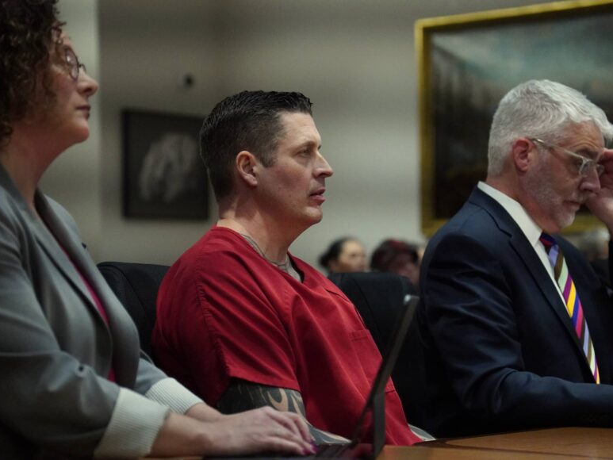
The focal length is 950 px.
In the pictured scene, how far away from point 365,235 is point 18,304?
6343 millimetres

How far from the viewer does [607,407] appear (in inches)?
92.6

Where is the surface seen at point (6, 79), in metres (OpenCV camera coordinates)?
(-0.51, -0.26, 1.62)

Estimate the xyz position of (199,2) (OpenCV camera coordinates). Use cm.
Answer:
(-94, -200, 837)

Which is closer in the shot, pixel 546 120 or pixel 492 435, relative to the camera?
pixel 492 435

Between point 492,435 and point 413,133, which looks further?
point 413,133

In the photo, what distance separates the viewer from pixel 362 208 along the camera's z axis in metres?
7.79

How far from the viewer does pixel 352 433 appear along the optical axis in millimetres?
2248

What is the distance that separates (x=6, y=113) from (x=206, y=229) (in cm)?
653

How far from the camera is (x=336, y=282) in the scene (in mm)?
2926

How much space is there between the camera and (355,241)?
738 cm

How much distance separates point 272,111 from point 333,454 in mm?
1081

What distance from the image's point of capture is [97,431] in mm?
1512

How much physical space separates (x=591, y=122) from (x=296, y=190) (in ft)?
3.48

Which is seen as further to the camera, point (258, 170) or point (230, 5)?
point (230, 5)

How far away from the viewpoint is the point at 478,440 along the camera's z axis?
2070mm

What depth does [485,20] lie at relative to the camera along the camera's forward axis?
287 inches

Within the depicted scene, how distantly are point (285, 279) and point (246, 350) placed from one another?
295 mm

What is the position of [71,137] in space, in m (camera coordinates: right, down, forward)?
(-0.42, -0.17, 1.72)

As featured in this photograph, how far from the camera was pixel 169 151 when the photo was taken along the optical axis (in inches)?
314

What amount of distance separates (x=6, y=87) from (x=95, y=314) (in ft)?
1.37

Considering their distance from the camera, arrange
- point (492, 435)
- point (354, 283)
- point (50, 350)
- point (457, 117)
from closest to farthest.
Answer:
point (50, 350) < point (492, 435) < point (354, 283) < point (457, 117)

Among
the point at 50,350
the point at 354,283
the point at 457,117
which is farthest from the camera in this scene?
the point at 457,117
